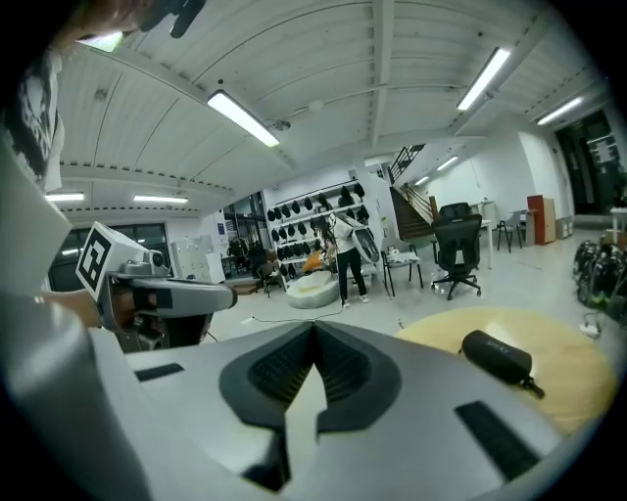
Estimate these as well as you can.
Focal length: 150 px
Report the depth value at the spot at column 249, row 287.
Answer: 340 cm
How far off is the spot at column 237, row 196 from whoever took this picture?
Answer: 384 cm
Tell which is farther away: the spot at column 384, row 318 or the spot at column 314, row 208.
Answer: the spot at column 314, row 208
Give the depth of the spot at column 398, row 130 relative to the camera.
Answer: 237 cm
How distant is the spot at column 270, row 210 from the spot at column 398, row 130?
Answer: 321 cm
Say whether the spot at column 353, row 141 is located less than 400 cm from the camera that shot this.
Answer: yes
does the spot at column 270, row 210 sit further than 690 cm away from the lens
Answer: no
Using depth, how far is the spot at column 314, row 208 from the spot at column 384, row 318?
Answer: 215 cm
